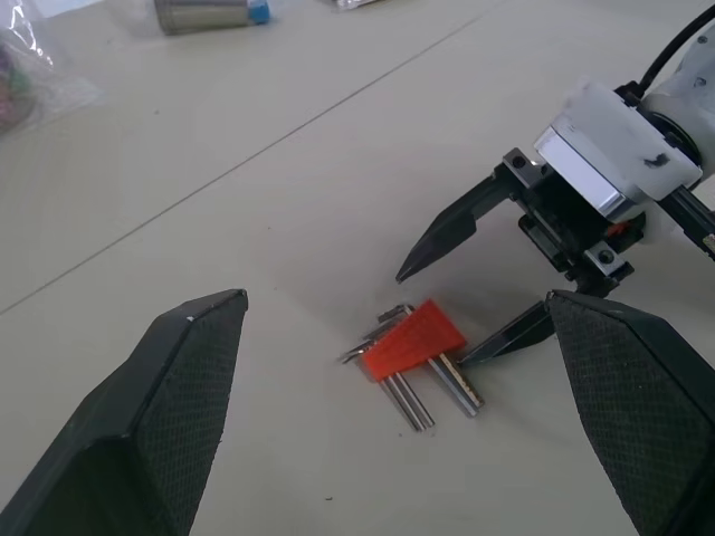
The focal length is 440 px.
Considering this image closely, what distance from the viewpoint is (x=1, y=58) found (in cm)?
34.1

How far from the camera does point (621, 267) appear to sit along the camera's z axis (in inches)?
7.62

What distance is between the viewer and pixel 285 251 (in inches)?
11.03

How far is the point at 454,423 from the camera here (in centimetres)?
20.9

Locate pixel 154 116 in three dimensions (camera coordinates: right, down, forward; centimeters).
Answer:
(-18.0, -13.6, 38.5)

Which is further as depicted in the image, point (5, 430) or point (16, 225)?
point (16, 225)

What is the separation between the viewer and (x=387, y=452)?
201 millimetres

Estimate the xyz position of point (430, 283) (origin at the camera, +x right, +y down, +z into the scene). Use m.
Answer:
(0.043, 0.008, 0.262)

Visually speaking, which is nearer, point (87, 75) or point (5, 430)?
point (5, 430)

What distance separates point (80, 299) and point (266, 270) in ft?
0.357

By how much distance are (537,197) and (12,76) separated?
0.410 m

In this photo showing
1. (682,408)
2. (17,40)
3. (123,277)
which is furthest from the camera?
(17,40)

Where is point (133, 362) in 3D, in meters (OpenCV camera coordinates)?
(-0.034, 0.014, 0.065)

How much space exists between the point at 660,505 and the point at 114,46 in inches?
23.10

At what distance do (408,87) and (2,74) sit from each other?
33.5 centimetres

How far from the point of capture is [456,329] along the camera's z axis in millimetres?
239

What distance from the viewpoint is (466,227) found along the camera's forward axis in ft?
0.769

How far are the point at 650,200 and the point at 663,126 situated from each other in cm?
5.5

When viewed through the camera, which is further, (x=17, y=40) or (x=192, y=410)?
(x=17, y=40)

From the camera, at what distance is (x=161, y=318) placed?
0.077m

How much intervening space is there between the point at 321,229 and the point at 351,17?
1.188 feet

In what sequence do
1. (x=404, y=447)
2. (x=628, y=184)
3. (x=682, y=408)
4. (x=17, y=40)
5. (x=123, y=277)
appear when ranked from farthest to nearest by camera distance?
(x=17, y=40) > (x=123, y=277) > (x=404, y=447) > (x=628, y=184) > (x=682, y=408)

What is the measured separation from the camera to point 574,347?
0.092 metres
